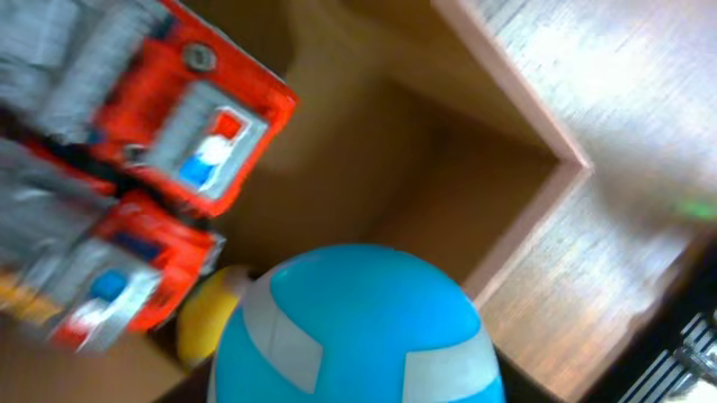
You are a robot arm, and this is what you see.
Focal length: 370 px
(1) What is the depth value of the surface at x=320, y=63 (centimetres)?
Solution: 19.3 centimeters.
(2) What is the depth value of the surface at x=174, y=123 (centimetres)?
Solution: 11.2 centimeters.
(3) What is the depth value of the surface at x=138, y=219 (centimetres)?
Solution: 14.2 centimeters.
(4) What is the depth value of the surface at x=567, y=105 (centimetres)?
Solution: 25.0 centimeters.
(5) What is the depth value of the surface at x=651, y=36 (centimetres)?
Solution: 25.3 centimeters.
(6) What is the depth value of the surface at x=252, y=142 (centimetres)?
Solution: 11.9 centimeters.
(7) What's the camera depth reading for the surface at x=141, y=381 (centimetres)?
Solution: 15.4 centimeters.
